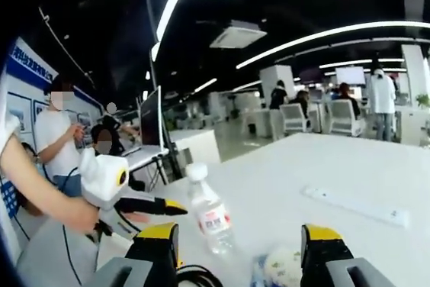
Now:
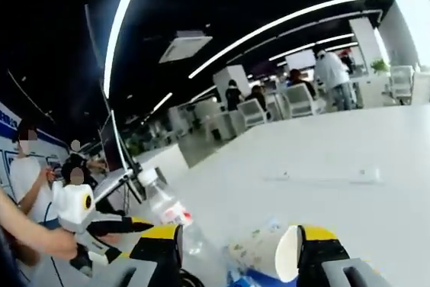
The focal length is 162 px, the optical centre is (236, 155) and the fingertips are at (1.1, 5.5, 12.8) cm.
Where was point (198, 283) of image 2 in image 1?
[218, 285]
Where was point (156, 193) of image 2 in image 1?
[199, 188]
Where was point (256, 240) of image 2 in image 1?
[297, 263]
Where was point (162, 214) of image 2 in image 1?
[202, 213]
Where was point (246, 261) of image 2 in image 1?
[280, 280]
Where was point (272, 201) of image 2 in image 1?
[306, 220]
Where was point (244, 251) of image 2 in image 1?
[282, 271]
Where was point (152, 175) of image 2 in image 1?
[203, 171]
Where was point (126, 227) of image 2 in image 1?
[157, 208]
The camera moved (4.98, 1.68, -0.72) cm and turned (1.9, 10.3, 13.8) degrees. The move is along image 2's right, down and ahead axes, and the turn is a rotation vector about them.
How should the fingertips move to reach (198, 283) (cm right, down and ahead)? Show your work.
Same point in image 1: (218, 285)
Lens distortion: too large to triangulate
Depth ≈ 18.1 cm
Right of the camera ≈ -5.7 cm
Down from the camera ≈ 19.3 cm
Offset = (right, down, depth) - fingertips = (-5.7, 19.3, 18.1) - (1.1, 5.5, 12.8) = (-6.8, 13.8, 5.3) cm
Between the fingers? no
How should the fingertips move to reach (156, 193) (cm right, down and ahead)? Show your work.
Same point in image 1: (199, 188)
Lens distortion: too large to triangulate
Depth ≈ 22.6 cm
Right of the camera ≈ -12.5 cm
Down from the camera ≈ 6.0 cm
Offset = (right, down, depth) - fingertips = (-12.5, 6.0, 22.6) - (1.1, 5.5, 12.8) = (-13.6, 0.5, 9.8) cm
Between the fingers? no
